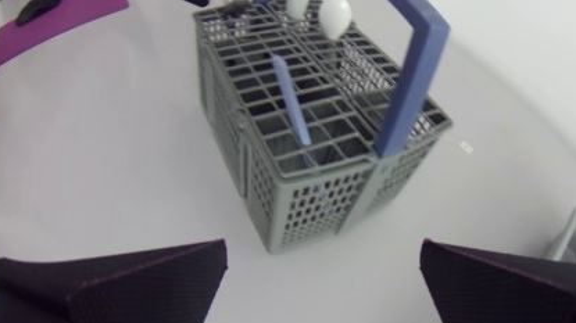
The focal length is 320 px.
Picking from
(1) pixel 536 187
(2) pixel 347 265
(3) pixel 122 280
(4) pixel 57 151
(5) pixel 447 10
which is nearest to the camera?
(3) pixel 122 280

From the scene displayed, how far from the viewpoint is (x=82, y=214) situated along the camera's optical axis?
26.2 cm

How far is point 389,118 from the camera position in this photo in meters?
0.164

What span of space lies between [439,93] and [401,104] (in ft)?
1.156

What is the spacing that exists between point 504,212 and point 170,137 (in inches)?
15.85

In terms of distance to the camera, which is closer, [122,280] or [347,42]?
[122,280]

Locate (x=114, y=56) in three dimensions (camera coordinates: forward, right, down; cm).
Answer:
(41.7, -27.2, -16.1)

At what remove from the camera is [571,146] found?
1.410ft

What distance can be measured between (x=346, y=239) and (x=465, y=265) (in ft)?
0.706

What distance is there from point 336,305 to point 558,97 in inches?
22.10

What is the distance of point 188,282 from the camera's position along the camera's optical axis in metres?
0.078

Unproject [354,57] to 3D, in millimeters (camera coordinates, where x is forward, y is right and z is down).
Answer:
(254, 55, -89)

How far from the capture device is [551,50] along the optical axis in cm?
40.4

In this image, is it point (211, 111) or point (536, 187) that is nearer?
point (211, 111)

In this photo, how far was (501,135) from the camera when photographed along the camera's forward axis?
40.8 centimetres

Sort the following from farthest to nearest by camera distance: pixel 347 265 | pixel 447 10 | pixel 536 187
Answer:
pixel 447 10 → pixel 536 187 → pixel 347 265

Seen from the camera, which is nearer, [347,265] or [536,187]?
[347,265]

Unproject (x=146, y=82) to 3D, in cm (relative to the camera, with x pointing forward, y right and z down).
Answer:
(38.4, -19.1, -10.5)

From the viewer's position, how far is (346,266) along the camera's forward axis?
0.864 feet

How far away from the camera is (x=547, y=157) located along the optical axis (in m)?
0.395

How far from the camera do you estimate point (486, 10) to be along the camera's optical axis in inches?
19.22

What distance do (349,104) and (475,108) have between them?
0.346 metres

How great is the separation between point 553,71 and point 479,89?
0.167m
